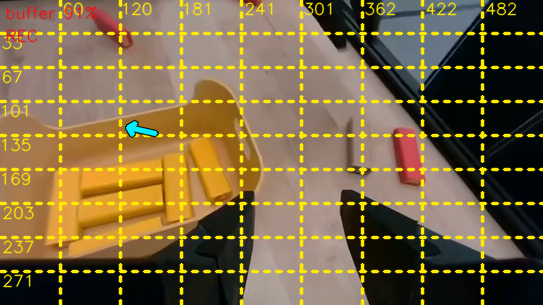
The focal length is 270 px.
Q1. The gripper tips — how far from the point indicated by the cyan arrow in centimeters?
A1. 23.2

